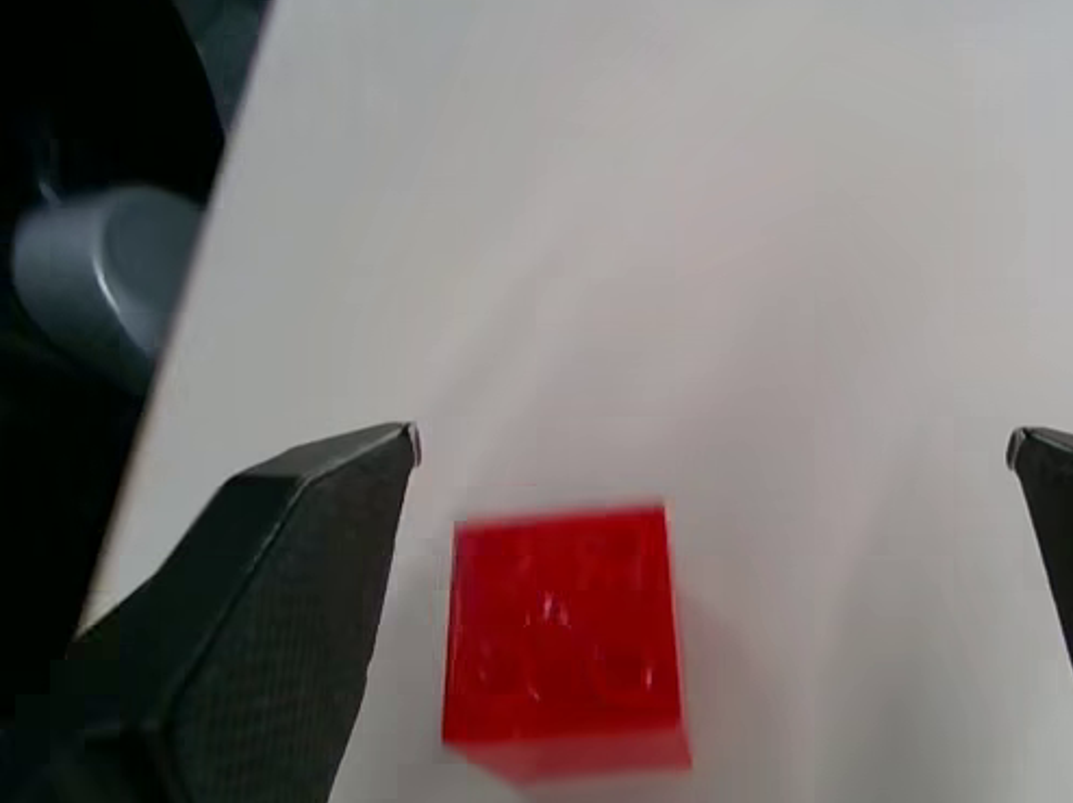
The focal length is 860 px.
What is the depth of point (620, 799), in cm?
12.8
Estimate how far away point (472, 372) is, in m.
0.180
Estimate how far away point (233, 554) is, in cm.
6.4
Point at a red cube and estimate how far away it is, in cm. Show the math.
Location: (563, 634)
Edge pixels: (446, 653), (676, 635)
Size in pixels = √((676 - 446)² + (653 - 635)²) = 231 px
Actual size ≈ 3.0 cm
Distance = focal length · actual size / size in pixels = 860 · 3.0 / 231 = 11.2 cm
